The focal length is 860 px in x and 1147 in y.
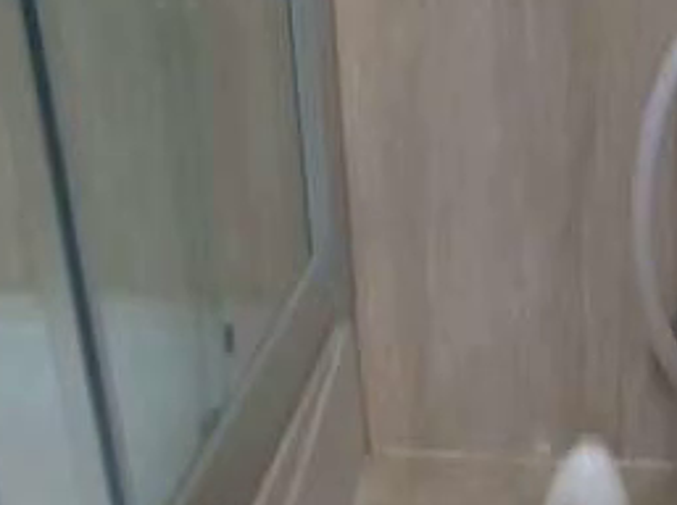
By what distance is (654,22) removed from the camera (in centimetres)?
68.5

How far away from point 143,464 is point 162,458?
0.70 inches

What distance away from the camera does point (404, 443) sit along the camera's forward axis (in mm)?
808

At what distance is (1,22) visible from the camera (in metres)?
0.45

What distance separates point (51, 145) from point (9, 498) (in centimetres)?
13.5

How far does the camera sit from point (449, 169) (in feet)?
2.45

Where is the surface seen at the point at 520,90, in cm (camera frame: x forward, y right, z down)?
(71.8, 15.4, -10.3)

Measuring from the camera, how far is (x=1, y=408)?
1.484 feet

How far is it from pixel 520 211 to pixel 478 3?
140mm

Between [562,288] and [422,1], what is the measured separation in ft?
0.74

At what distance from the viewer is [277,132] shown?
0.77 m

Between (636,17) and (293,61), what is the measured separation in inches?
11.44

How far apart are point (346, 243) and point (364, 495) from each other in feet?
0.57

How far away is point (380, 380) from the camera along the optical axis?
2.633 ft

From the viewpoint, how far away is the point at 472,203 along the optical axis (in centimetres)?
74.8

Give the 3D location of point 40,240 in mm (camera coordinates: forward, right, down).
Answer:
(497, -154, -4)

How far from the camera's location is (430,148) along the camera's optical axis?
74.8 centimetres

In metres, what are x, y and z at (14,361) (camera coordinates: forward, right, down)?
(0.467, -0.158, 0.042)
